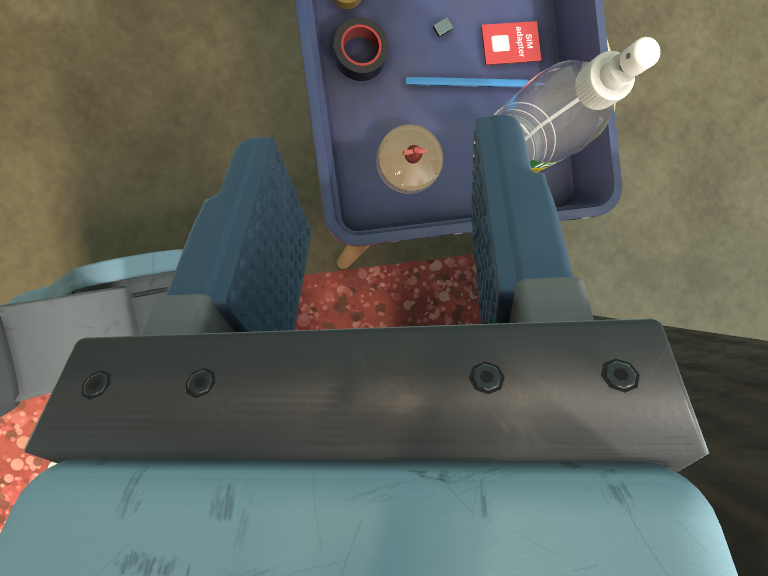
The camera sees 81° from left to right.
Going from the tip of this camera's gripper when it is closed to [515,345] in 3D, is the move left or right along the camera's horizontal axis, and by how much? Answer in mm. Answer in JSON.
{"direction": "right", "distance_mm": 20}

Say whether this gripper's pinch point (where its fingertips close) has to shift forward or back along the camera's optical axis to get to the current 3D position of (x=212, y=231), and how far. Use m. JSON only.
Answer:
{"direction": "back", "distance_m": 0.031}

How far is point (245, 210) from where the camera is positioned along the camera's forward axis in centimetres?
10.1

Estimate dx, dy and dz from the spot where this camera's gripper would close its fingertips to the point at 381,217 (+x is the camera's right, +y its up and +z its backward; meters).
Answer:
(-0.002, 0.041, -0.322)

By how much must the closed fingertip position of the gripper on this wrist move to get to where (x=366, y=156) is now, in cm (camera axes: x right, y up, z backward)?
(-1.7, 10.1, -31.9)

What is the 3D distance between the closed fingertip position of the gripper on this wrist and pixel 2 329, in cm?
32.5

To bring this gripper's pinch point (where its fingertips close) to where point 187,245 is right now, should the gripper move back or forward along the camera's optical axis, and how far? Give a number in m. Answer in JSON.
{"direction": "back", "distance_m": 0.032}

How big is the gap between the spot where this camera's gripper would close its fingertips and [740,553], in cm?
20.9

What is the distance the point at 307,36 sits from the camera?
0.38 meters

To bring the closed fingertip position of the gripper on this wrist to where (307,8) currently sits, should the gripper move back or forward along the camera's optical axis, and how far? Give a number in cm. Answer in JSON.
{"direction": "forward", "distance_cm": 25.3}

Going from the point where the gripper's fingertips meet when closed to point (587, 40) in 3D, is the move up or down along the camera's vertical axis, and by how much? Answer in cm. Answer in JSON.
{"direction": "up", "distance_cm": 20.7}

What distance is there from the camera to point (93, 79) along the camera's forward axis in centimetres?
82.6

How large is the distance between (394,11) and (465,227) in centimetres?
23.5

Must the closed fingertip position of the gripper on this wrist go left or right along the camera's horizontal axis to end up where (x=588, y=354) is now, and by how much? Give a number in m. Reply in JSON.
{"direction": "right", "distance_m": 0.029}

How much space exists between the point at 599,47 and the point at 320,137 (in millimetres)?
274

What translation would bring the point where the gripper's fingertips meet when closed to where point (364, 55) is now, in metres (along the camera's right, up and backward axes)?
(-0.019, 0.201, -0.316)

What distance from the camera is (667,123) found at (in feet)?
3.22

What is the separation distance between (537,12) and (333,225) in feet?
1.05

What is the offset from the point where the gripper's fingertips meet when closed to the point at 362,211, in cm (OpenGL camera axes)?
(-2.1, 4.7, -32.0)

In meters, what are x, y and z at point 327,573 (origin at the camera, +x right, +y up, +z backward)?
(-0.007, -0.033, -0.051)
